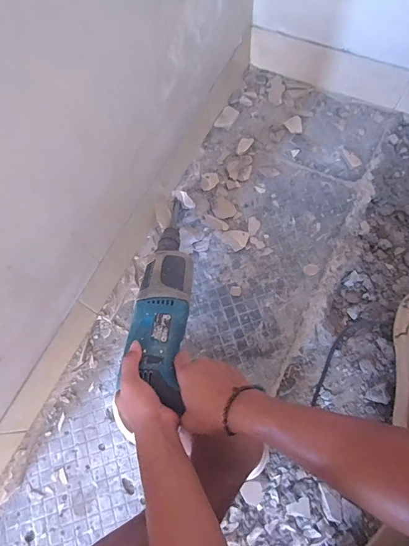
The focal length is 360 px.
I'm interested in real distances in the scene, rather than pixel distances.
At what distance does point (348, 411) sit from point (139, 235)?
51.9 centimetres

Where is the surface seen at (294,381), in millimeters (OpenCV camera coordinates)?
(170, 203, 675)

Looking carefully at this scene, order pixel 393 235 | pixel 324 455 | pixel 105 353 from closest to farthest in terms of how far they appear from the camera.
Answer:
1. pixel 324 455
2. pixel 105 353
3. pixel 393 235

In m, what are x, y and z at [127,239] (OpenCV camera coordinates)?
(-0.149, -0.065, 0.700)

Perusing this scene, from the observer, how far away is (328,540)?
58.1 centimetres

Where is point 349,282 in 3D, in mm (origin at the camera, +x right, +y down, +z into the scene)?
(295, 20, 729)

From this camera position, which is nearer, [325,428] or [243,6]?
[325,428]

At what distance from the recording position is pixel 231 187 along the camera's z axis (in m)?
0.784

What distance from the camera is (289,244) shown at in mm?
741

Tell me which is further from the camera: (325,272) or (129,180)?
(325,272)

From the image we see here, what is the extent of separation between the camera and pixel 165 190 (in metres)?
0.748

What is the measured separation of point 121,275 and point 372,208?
0.552 m

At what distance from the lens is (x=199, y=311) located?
0.705 metres

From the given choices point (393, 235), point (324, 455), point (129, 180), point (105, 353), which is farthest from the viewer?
point (393, 235)

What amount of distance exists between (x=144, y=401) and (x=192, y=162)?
0.548 metres

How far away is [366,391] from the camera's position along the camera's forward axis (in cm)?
66.0

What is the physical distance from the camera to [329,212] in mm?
760

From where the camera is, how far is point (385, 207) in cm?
77.8

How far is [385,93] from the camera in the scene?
0.799 metres

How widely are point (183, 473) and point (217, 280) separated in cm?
38.6

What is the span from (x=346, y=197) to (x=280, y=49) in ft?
1.225

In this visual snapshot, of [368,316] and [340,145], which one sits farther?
[340,145]

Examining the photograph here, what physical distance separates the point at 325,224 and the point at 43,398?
25.24 inches
